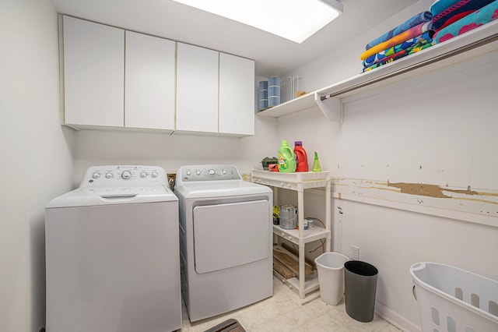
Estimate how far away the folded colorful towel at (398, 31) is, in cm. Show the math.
Edge pixels: (366, 44), (432, 14)
Real size ≈ 41.5 cm
Size in pixels = √((432 − 366)² + (44 − 14)²) = 72 px
Focal length ≈ 200 px
Distance = focal length × real size ÷ size in pixels = 200 × 41.5 ÷ 72 = 115.3 cm
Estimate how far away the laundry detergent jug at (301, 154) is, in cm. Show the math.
Edge pixels: (299, 140), (302, 172)
Real size ≈ 31.6 cm
Size in pixels = √((302 − 299)² + (172 − 140)²) = 32 px
Distance = focal length × real size ÷ size in pixels = 200 × 31.6 ÷ 32 = 197.5 cm
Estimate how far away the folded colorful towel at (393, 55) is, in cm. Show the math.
Edge pixels: (362, 68), (431, 41)
Real size ≈ 42.9 cm
Size in pixels = √((431 − 362)² + (68 − 41)²) = 74 px
Distance = focal length × real size ÷ size in pixels = 200 × 42.9 ÷ 74 = 115.9 cm
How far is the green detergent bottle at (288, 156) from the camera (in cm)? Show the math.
Edge pixels: (286, 140), (286, 172)
Real size ≈ 31.9 cm
Size in pixels = 172 − 140 = 32 px
Distance = focal length × real size ÷ size in pixels = 200 × 31.9 ÷ 32 = 199.4 cm
